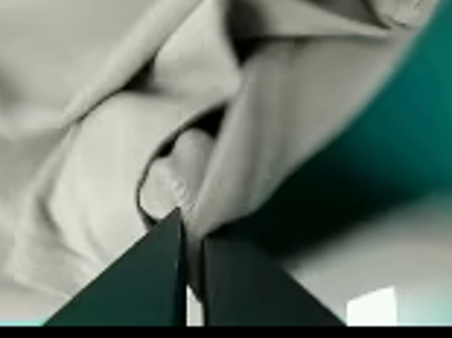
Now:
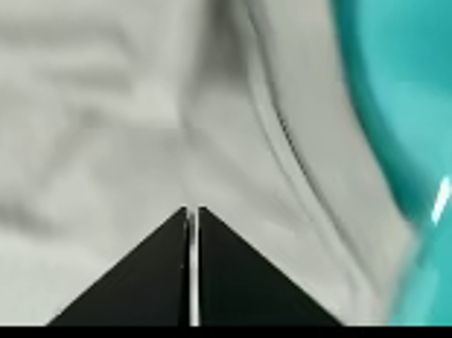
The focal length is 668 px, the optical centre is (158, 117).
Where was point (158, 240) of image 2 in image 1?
on the gripper
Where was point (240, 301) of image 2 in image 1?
on the gripper
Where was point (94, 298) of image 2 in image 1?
on the gripper
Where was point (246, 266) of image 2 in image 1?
on the gripper
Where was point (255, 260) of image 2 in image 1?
on the gripper
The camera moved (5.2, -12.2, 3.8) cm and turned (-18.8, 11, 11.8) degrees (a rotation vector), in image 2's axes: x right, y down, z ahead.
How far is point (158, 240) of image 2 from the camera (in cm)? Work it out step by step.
Same point in image 1: it moves with the camera, so can't triangulate
Depth by eye: about 14.0 cm
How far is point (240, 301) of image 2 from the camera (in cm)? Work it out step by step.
Same point in image 1: it moves with the camera, so can't triangulate
Depth by eye: about 11.2 cm
